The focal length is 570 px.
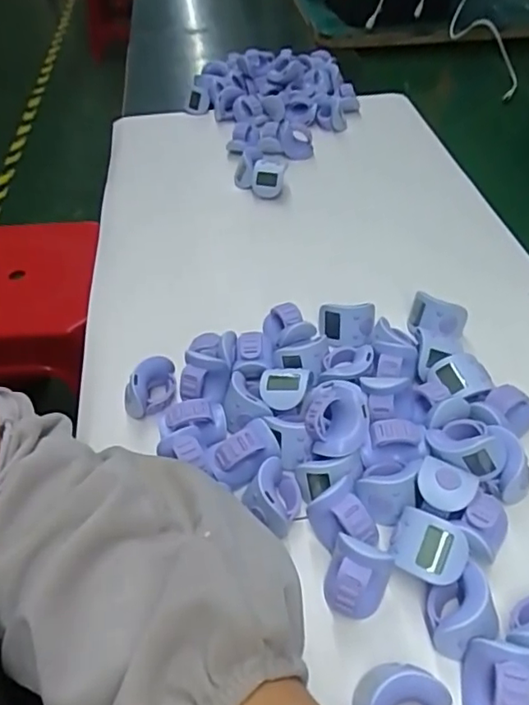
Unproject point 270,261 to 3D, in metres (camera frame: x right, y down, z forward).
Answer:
(0.009, -0.134, 0.840)

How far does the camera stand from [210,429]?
13.89 inches

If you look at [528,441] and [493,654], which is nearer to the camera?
[493,654]

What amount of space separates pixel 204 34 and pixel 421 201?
1.613 feet

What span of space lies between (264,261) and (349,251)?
5.02 inches

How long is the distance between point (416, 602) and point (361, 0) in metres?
0.819

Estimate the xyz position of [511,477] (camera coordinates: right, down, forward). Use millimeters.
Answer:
(136, 69, 313)

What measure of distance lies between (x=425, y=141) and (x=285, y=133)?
17.3 centimetres

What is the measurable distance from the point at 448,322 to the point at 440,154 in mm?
323

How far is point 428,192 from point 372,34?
0.959ft

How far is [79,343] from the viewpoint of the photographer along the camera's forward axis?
0.848 m

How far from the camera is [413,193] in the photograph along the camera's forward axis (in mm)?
699

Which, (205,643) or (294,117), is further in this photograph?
(294,117)

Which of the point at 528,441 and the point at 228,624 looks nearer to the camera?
the point at 228,624

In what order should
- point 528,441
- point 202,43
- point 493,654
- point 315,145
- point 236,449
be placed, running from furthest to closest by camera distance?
point 202,43 > point 315,145 > point 528,441 > point 236,449 > point 493,654

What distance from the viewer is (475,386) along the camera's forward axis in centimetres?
35.0

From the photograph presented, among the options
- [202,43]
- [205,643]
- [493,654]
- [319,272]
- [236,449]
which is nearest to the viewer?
[205,643]

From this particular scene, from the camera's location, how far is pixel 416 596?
0.944 feet

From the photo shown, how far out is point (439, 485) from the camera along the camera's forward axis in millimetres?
298

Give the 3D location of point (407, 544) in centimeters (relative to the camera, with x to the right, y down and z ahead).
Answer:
(7.2, 9.7, 28.6)

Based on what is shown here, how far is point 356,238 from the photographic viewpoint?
2.530 ft

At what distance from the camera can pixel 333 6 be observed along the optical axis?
0.877 m

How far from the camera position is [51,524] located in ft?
0.816
